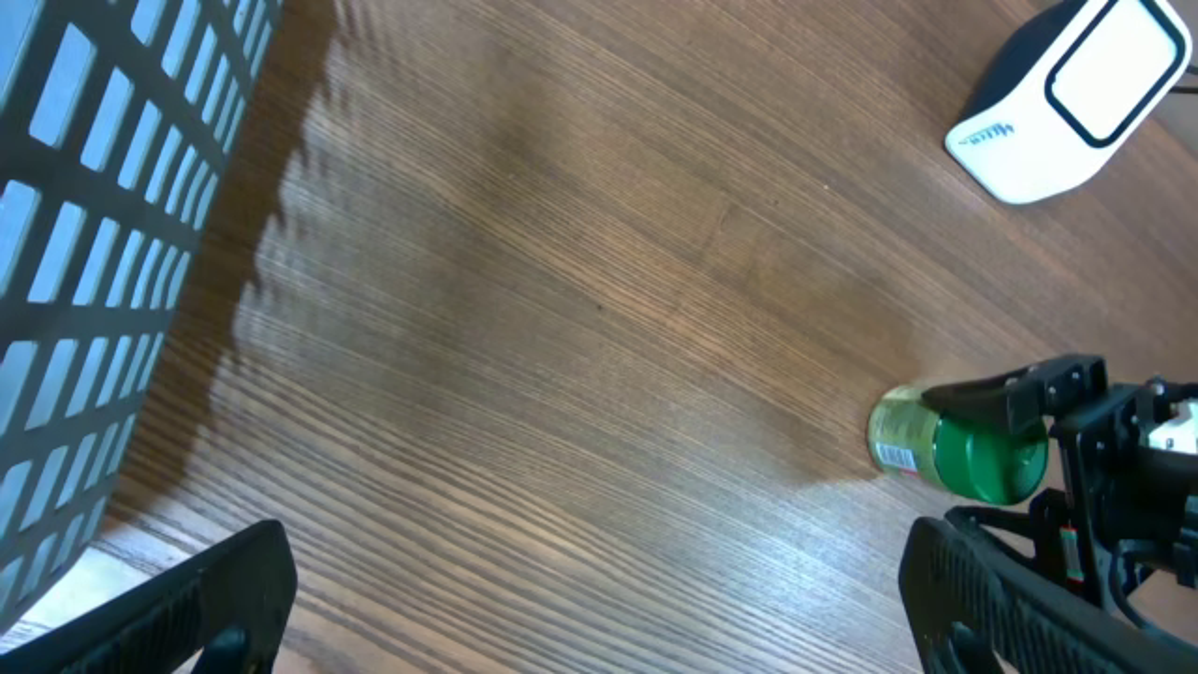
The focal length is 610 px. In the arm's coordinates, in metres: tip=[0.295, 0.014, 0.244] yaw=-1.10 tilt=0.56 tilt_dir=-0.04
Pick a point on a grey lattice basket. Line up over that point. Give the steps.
Grey lattice basket: pixel (126, 72)
Spot straight below the gripper: (463, 408)
Offset right in the image ≈ -0.102 m
Offset up in the image ≈ 0.104 m
Image right, in the arm's axes = (cos(yaw), sin(yaw)) = (cos(-1.10), sin(-1.10)) = (0.454, -0.891)
Image up, in the arm's axes = (-sin(yaw), cos(yaw)) = (0.891, 0.454)
Move = offset right × image right + offset up × image up = -0.102 × (0.454, -0.891) + 0.104 × (0.891, 0.454) = (0.046, 0.138) m
Goal = tip + move = (0.295, 0.014) + (0.046, 0.138) = (0.341, 0.152) m
Length of the move = √(0.046² + 0.138²) = 0.145 m
Lined up to begin with (within 0.02 m)? 0.145 ≥ 0.02, so no
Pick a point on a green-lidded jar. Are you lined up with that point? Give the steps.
Green-lidded jar: pixel (983, 465)
Spot straight below the gripper: (463, 408)
Offset right in the image ≈ 0.279 m
Offset up in the image ≈ -0.029 m
Image right, in the arm's axes = (cos(yaw), sin(yaw)) = (cos(-1.10), sin(-1.10)) = (0.454, -0.891)
Image up, in the arm's axes = (-sin(yaw), cos(yaw)) = (0.891, 0.454)
Move = offset right × image right + offset up × image up = 0.279 × (0.454, -0.891) + (-0.029) × (0.891, 0.454) = (0.101, -0.262) m
Goal = tip + move = (0.295, 0.014) + (0.101, -0.262) = (0.396, -0.248) m
Length of the move = √(0.101² + (-0.262)²) = 0.281 m
Lined up (within 0.02 m)? 0.281 ≥ 0.02, so no
